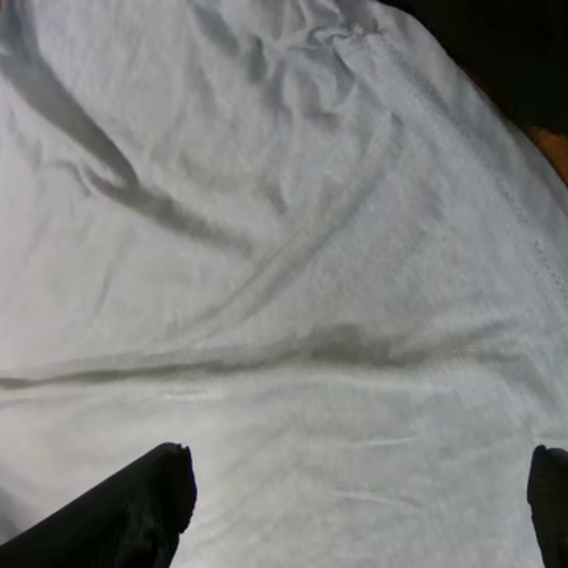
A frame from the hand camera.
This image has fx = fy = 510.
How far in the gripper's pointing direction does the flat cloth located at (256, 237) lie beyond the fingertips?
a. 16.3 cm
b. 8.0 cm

a

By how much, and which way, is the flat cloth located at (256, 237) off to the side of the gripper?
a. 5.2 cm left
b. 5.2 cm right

a

